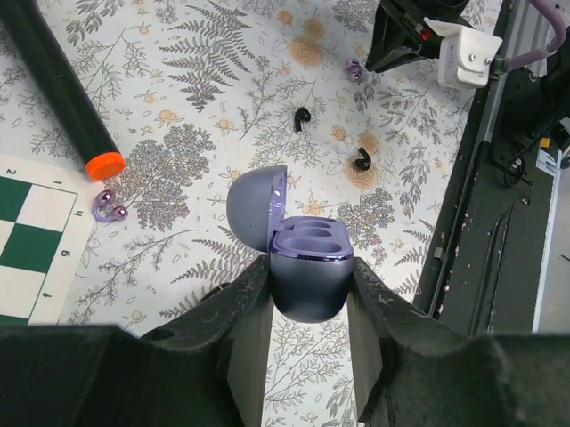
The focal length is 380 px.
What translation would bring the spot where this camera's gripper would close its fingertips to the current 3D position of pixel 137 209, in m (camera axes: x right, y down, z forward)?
(-0.147, -0.024, 0.222)

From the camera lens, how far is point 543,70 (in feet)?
1.893

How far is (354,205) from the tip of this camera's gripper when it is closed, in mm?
287

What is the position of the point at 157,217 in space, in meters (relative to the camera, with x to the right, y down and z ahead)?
(-0.120, 0.004, 0.373)

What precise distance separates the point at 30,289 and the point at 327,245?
12.03 inches

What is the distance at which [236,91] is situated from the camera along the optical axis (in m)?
0.439

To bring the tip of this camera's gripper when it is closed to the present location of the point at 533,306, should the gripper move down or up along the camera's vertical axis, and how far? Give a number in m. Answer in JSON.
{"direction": "down", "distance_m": 0.092}

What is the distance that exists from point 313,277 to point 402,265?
0.323 meters

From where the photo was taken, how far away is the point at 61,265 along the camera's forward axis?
339 mm

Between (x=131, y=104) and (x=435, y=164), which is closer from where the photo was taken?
(x=131, y=104)

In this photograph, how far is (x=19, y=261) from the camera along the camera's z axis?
33.3 cm

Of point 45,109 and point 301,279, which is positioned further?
point 45,109

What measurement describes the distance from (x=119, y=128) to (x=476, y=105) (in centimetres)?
46.4

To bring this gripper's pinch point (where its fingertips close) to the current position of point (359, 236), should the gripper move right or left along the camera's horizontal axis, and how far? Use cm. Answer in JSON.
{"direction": "right", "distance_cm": 7.2}

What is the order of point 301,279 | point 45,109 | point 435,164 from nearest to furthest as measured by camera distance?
point 301,279 < point 45,109 < point 435,164

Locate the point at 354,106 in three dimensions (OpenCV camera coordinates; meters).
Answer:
(0.086, -0.133, 0.472)

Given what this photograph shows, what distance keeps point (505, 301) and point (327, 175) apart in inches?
10.06

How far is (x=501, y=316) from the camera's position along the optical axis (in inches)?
16.50

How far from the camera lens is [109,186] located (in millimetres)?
371

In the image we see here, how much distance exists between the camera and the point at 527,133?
0.509 meters

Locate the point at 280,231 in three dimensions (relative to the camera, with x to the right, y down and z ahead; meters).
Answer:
(-0.001, 0.006, 0.129)

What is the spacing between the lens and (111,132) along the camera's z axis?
0.390 meters

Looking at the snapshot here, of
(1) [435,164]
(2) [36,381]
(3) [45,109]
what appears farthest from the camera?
(1) [435,164]

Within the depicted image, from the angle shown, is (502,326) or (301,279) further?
(502,326)

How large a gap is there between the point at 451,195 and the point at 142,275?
1.208 ft

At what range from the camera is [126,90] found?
40.8cm

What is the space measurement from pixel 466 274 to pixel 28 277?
43.4 centimetres
